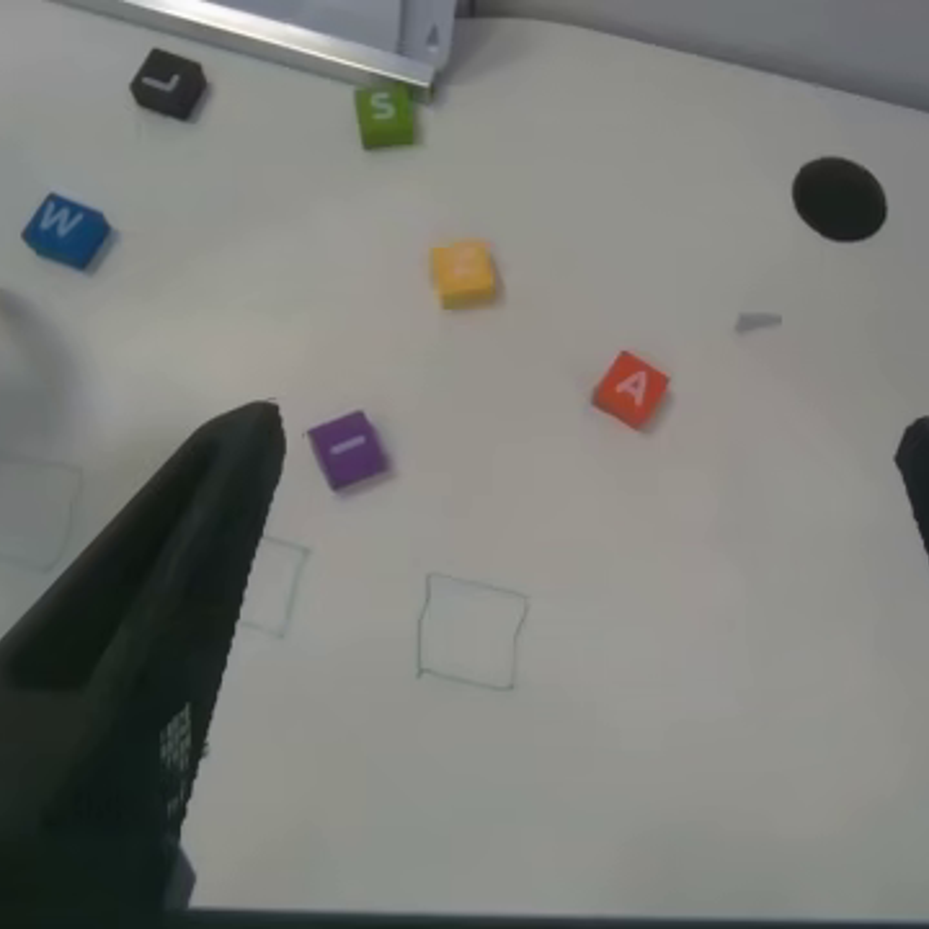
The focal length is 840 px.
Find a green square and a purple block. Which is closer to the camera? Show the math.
Green square: at (385, 112), depth ~ 46.7 cm
Purple block: at (352, 455), depth ~ 41.1 cm
Compare the depths: 41.1 < 46.7
Closer: purple block
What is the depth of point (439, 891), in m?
0.373
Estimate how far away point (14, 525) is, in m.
0.400
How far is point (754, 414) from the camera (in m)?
0.457
